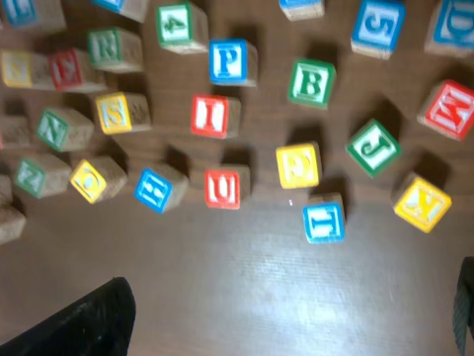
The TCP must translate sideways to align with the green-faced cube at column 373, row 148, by 65 mm to the right.
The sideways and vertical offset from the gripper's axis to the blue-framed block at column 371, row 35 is 60 mm to the right and 68 mm up.
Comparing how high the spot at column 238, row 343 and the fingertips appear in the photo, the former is lower.
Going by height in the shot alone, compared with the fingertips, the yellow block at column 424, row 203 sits higher.
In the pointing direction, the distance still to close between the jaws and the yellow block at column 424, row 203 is 134 mm.
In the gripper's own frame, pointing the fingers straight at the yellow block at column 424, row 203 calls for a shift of 101 mm to the right and 44 mm down.
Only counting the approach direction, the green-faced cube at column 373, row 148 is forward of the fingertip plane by 151 mm.
